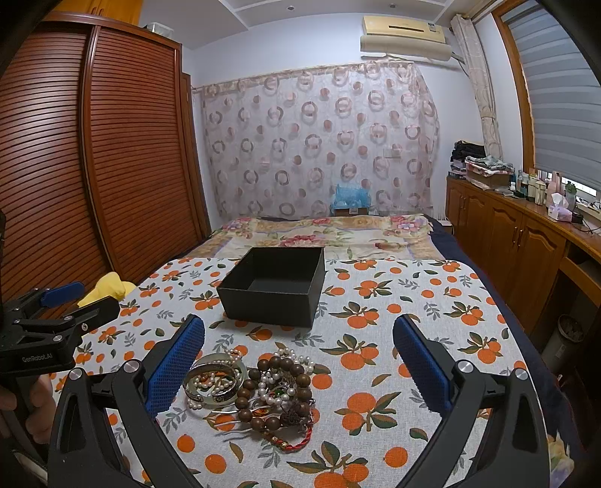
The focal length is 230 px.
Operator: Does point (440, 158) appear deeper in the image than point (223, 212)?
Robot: Nope.
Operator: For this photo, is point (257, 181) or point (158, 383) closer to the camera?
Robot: Point (158, 383).
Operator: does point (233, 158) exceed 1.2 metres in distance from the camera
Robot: Yep.
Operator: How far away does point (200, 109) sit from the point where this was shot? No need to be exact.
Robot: 1.9 metres.
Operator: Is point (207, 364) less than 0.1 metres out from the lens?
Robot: Nope.
